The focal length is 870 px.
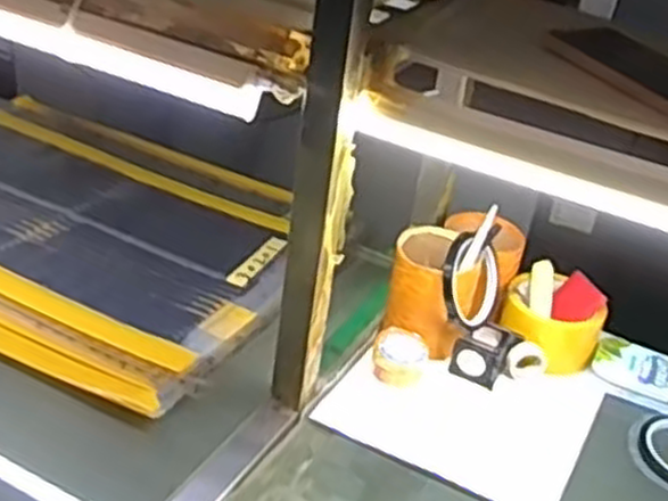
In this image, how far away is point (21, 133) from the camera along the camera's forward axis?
1.146m

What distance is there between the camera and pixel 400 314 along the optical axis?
0.831 metres

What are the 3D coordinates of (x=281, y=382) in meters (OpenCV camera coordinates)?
(-0.044, 0.111, 0.736)

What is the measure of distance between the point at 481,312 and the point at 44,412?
1.340ft

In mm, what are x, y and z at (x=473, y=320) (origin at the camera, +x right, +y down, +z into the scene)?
(136, 68, 842)

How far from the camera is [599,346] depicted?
85.8 centimetres

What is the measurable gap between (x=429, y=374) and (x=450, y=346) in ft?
0.112

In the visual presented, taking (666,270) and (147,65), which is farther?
(666,270)

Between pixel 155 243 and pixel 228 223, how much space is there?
8.7cm

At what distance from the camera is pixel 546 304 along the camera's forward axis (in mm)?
870

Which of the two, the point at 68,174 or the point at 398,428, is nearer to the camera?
the point at 398,428

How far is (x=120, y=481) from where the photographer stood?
0.663 metres

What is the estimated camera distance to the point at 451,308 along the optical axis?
79.0 centimetres

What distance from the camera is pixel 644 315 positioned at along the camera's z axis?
1804 millimetres

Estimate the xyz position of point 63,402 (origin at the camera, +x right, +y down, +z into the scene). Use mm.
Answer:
(-228, 128, 729)

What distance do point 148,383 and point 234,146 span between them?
3.917 ft

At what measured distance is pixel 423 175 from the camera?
927 millimetres

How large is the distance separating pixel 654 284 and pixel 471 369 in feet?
3.660

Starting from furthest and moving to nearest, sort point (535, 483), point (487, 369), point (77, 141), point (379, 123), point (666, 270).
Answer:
point (666, 270), point (77, 141), point (487, 369), point (535, 483), point (379, 123)

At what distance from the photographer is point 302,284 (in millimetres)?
687

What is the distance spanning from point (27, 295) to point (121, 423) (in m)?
0.205

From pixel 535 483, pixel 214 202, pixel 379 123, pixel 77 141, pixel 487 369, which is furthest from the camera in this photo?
pixel 77 141

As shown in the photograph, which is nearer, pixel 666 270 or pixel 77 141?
pixel 77 141
